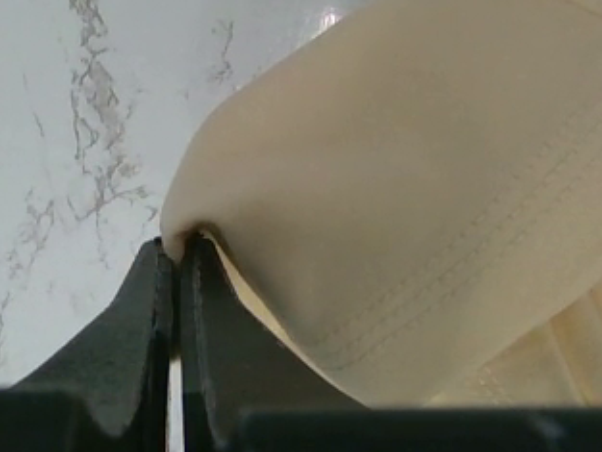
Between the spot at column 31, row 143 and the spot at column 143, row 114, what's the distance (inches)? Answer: 1.7in
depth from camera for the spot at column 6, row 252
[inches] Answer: 10.1in
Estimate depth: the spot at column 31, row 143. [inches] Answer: 9.4in
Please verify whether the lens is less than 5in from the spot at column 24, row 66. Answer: no
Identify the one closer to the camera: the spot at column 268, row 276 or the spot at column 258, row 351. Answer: the spot at column 258, row 351
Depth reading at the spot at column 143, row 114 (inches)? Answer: 8.9in
